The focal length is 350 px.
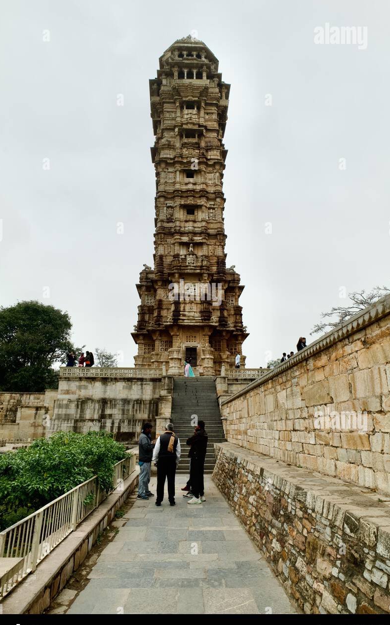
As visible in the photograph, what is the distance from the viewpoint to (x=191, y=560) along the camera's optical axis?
4843 millimetres

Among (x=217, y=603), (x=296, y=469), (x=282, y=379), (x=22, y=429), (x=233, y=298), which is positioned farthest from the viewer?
(x=233, y=298)

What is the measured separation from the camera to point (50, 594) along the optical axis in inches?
140

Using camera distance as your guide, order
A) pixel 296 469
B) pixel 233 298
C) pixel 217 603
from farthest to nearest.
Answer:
pixel 233 298 > pixel 296 469 > pixel 217 603

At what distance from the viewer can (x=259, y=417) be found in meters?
8.97

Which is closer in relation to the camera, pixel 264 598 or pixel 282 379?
pixel 264 598

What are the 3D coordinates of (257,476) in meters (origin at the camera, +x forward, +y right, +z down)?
(6.04, 1.09, 2.85)

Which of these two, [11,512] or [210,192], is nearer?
[11,512]

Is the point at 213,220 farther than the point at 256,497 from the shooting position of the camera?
Yes

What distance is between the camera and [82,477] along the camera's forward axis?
5.82 m

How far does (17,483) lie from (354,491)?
458 centimetres

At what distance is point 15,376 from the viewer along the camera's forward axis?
106 feet

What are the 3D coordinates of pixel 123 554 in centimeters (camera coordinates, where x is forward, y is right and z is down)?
(510, -104, 355)

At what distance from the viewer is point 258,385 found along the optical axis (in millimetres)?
9123

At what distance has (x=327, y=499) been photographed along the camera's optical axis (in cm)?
335

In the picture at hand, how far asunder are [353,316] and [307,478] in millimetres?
2279

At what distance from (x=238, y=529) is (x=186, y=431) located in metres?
8.52

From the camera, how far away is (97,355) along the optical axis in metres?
58.6

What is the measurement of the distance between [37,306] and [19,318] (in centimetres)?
233

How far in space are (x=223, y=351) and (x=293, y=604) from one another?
2570 cm

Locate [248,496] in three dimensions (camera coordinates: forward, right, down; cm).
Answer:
(646, 99, 342)

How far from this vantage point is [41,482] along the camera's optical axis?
5309 mm

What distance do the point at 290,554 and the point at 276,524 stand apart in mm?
668
